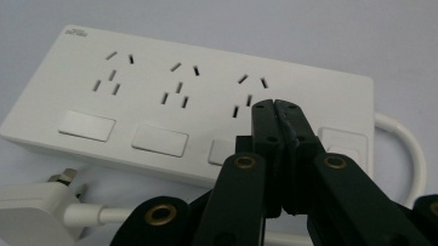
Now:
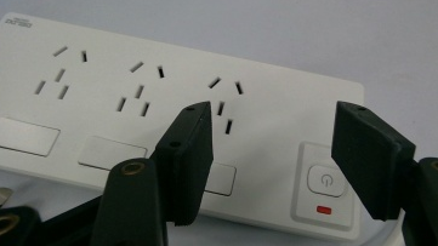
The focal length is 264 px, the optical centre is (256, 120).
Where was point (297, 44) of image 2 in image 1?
[312, 45]
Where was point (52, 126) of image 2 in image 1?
[109, 117]
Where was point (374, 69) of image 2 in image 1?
[382, 66]
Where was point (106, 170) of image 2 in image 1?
[155, 152]
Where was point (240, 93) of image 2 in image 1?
[265, 88]
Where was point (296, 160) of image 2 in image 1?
hidden
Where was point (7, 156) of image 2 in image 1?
[75, 142]
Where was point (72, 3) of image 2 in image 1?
[113, 15]
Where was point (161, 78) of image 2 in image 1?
[197, 76]
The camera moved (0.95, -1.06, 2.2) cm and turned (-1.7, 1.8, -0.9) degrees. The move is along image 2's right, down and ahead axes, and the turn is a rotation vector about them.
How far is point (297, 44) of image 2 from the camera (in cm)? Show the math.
Same point in image 1: (312, 45)
Lens distortion: small
Corrected for the turn = (312, 45) rotated by (1.7, -1.8, 0.9) degrees = (305, 38)
Disparity in x = 305 - 297 = 8 px, too small to triangulate
Depth by eye ~ 18.8 cm
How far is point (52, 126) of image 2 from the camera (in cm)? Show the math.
Same point in image 1: (109, 117)
Lens distortion: small
Corrected for the turn = (109, 117) rotated by (1.7, -1.8, 0.9) degrees = (98, 107)
Disparity in x = 98 - 52 = 46 px
Pixels from centre = 98 - 256 = -158 px
Depth = (focal length * move right - pixels from centre * move ahead) / disparity = (264 * 0.95 - (-158) * 2.2) / 46 = (250.8 - (-347.6)) / 46 = 598.4 / 46 = 13.0 cm
